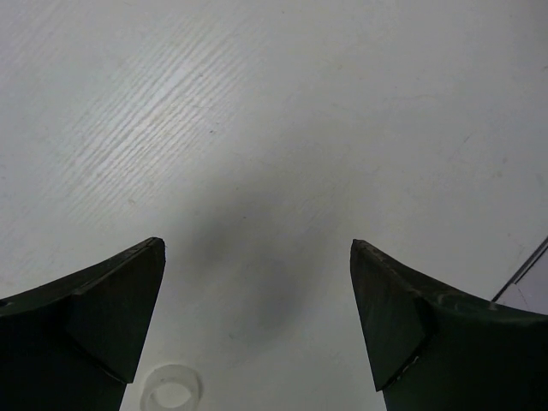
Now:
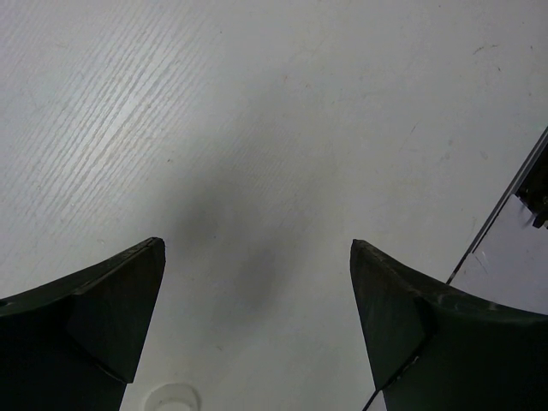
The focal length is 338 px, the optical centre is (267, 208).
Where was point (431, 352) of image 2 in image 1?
on the gripper
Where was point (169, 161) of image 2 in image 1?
[211, 132]
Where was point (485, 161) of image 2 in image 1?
[541, 186]
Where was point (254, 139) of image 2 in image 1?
[300, 123]
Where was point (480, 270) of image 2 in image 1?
[521, 305]
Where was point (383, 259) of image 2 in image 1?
on the gripper
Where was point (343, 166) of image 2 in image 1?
[387, 167]
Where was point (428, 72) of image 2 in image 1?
[490, 83]
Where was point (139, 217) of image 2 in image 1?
[172, 184]
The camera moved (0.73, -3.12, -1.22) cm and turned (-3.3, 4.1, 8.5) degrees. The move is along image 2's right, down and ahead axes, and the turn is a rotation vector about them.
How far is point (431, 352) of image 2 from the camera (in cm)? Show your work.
Same point in image 1: it moves with the camera, so can't triangulate
Depth by eye ≈ 7.4 cm
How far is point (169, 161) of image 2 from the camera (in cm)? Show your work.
Same point in image 1: (211, 132)
Lens distortion: small
Corrected for the turn = (211, 132) rotated by (3.3, -4.1, -8.5) degrees = (172, 121)
Disparity in y = 121 − 161 = -40 px
Pixels from centre = 121 − 208 = -87 px
Depth = (focal length × move down − pixels from centre × move ahead) ÷ disparity = (338 × (-3.12) − (-87) × (-1.22)) ÷ (-40) = (-1054.56 − 106.14) ÷ (-40) = -1160.7 ÷ (-40) = 29.0 cm
